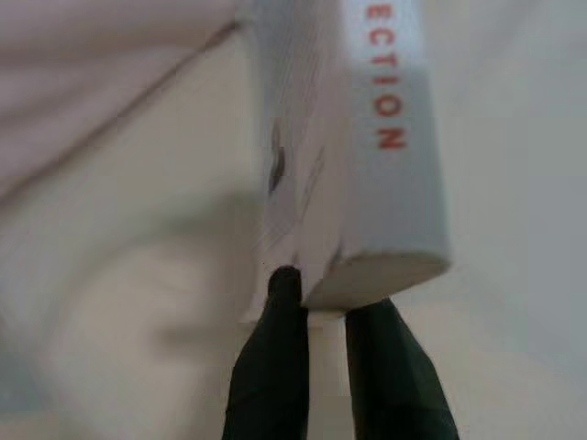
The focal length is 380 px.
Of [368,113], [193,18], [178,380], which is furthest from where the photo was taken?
[193,18]

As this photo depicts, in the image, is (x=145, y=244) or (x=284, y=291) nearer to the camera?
(x=284, y=291)

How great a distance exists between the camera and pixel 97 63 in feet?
0.552

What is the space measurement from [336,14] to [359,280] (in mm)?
45

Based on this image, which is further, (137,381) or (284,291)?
(137,381)

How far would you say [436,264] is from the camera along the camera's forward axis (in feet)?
0.186

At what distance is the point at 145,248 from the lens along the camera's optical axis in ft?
0.548

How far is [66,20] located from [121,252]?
0.097 m

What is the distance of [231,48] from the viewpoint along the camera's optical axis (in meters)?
0.196

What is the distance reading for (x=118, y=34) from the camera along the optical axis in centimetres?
16.5

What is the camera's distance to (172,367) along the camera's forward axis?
0.149 metres

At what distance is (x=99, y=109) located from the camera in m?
0.182

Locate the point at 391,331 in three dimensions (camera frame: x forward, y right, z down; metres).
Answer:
(0.071, 0.018, 0.021)

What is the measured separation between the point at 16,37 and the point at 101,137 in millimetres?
56

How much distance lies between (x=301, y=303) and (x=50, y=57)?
0.498ft

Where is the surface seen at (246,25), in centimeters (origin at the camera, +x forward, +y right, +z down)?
(19.9, -2.7, -10.5)

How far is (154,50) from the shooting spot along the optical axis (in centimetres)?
18.4

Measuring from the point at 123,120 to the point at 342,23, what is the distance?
161 mm

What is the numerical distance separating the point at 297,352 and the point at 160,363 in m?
0.104

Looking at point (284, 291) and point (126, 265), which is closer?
point (284, 291)

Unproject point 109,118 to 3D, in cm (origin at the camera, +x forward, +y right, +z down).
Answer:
(18.5, -9.3, -5.1)

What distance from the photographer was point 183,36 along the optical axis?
19.0 centimetres

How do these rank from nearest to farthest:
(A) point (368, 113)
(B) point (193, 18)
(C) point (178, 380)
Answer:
1. (A) point (368, 113)
2. (C) point (178, 380)
3. (B) point (193, 18)
